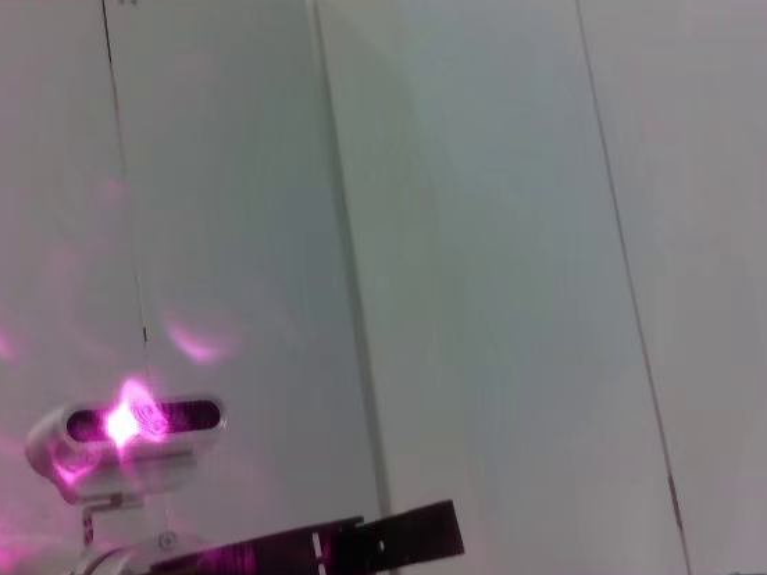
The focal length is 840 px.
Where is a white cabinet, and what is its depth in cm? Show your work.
Location: (209, 268)
Edges: (138, 271), (347, 245)
Size in pixels = √((347 − 138)² + (271 − 245)²) = 211 px
Physical size ≈ 34.1 cm
Depth = focal length × physical size / size in pixels = 840 × 34.1 / 211 = 135.8 cm
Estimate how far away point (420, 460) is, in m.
1.233
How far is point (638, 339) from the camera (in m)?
0.738
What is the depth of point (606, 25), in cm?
72.8
